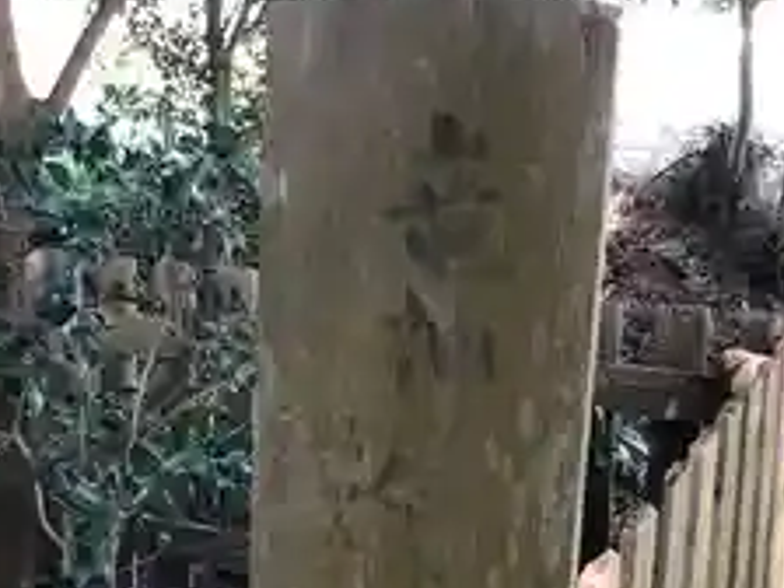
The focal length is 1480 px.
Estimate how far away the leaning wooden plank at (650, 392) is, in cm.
310.7
